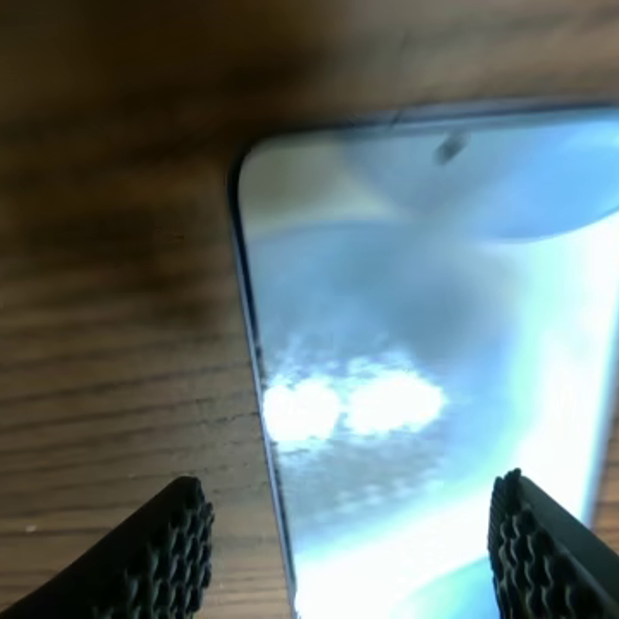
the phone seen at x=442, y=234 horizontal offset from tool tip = Right: 0.021 m
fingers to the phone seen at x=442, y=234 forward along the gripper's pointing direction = 0.030 m
